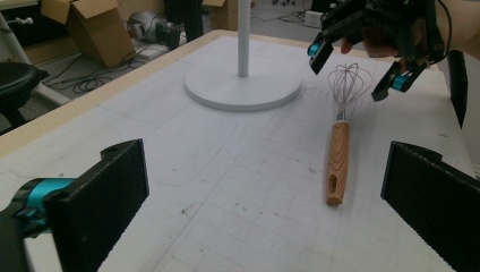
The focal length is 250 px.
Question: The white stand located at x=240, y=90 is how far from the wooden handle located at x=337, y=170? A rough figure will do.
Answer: 21cm

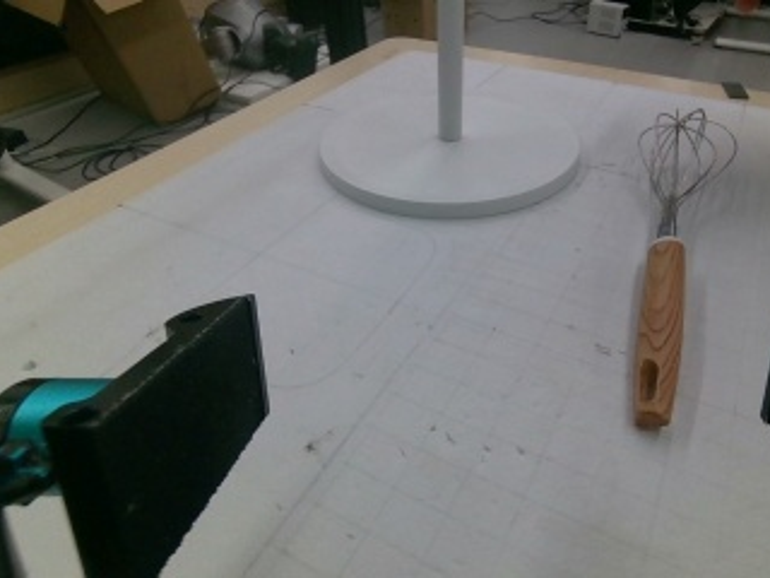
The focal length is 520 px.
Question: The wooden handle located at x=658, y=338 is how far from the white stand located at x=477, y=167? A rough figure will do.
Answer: 20cm

